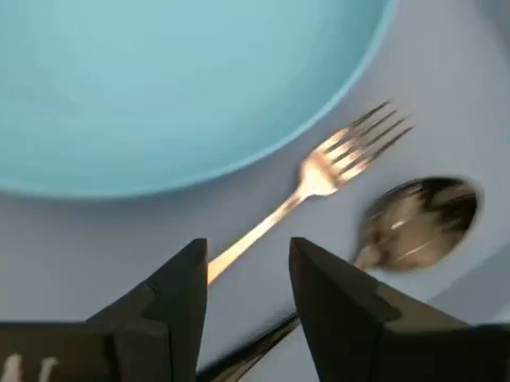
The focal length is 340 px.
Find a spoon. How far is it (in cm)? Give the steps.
Position in the image: (417, 219)
Edge pixels: (361, 223), (472, 223)
Size in the image = 472 - 361 = 111 px
Actual size ~ 5.1 cm
Depth = focal length * actual size / size in the image = 340 * 5.1 / 111 = 15.6 cm
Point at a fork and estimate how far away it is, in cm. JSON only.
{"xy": [332, 172], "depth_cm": 15.9}
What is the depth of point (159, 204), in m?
0.15
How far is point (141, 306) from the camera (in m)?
0.06
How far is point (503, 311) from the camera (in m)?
0.17
